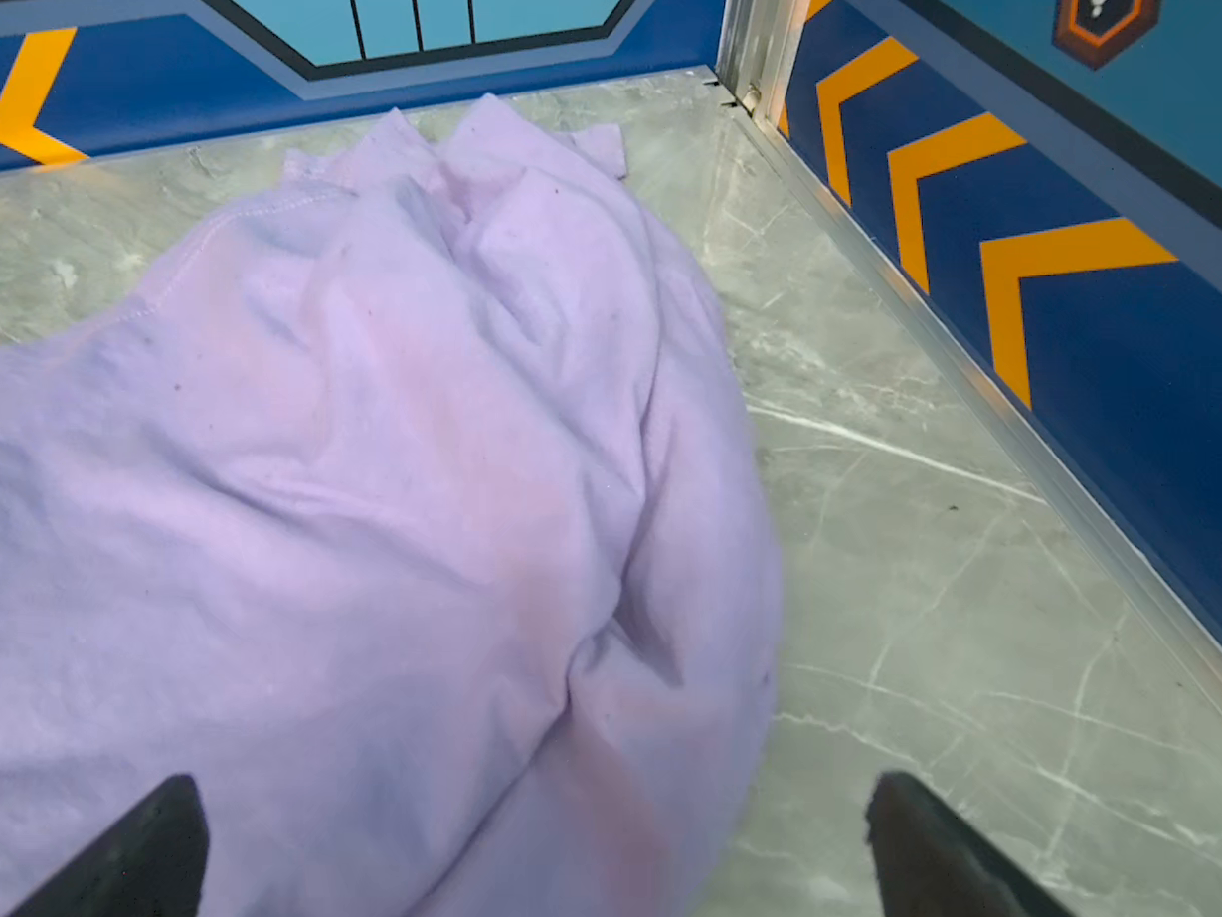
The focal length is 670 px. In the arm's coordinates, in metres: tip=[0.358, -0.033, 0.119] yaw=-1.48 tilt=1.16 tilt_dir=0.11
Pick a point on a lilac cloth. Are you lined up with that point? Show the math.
Lilac cloth: pixel (350, 545)
Where the gripper would land if lowered vertically: (544, 898)
Offset right in the picture ≈ -0.063 m
Offset up in the picture ≈ 0.091 m
Picture right, in the arm's axes = (cos(yaw), sin(yaw)) = (cos(-1.48), sin(-1.48)) = (0.091, -0.996)
Picture up, in the arm's axes = (-sin(yaw), cos(yaw)) = (0.996, 0.091)
Move = offset right × picture right + offset up × picture up = -0.063 × (0.091, -0.996) + 0.091 × (0.996, 0.091) = (0.085, 0.071) m
New position = tip + move = (0.358, -0.033) + (0.085, 0.071) = (0.443, 0.038) m
Length of the move = √(0.085² + 0.071²) = 0.111 m
Lined up (within 0.02 m)? 0.111 ≥ 0.02, so no
